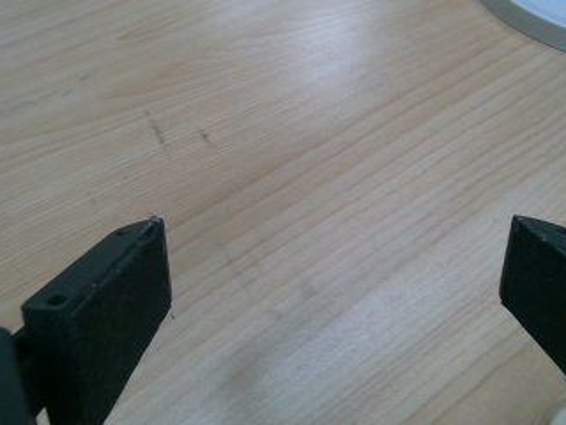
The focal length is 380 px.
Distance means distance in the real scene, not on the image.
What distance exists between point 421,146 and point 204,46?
0.15 metres

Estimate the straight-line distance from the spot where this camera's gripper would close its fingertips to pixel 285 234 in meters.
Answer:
0.05

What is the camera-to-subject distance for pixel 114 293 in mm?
70

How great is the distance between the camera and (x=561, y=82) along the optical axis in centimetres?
19.7

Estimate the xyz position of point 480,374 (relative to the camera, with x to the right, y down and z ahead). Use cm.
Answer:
(6.6, 5.4, 12.6)

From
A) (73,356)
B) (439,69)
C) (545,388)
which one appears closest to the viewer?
(73,356)

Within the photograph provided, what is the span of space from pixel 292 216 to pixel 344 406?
0.08 m

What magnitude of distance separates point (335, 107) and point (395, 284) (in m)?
0.10

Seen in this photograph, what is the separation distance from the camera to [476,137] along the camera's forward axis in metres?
0.18

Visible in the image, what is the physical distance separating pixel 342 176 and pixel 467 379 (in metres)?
0.10

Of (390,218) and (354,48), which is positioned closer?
(390,218)

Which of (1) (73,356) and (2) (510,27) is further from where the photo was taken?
(2) (510,27)

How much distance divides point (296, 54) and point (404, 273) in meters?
0.15

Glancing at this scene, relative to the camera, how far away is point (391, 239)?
156 millimetres

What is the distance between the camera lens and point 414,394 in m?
0.12

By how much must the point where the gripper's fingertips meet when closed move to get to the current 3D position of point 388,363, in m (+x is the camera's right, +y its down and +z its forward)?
(0.022, 0.046, 0.019)

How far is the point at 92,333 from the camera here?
6.4 cm

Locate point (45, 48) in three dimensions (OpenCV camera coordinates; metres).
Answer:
(-0.158, -0.109, 0.256)

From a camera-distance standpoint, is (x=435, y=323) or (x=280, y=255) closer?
(x=435, y=323)

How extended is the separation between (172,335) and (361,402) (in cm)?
7.2

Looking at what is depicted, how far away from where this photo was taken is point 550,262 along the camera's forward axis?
76mm

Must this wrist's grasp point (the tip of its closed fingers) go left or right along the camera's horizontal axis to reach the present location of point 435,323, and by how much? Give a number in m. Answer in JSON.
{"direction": "right", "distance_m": 0.042}

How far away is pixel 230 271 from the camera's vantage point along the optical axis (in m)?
0.15

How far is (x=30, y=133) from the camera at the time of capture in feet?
0.70

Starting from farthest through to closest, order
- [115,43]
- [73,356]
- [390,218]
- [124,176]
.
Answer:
[115,43] > [124,176] > [390,218] > [73,356]

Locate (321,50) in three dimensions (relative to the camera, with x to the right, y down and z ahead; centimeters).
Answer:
(2.3, -9.8, 22.9)

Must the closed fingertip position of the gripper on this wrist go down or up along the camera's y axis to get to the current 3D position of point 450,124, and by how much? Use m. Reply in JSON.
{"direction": "up", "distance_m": 0.050}
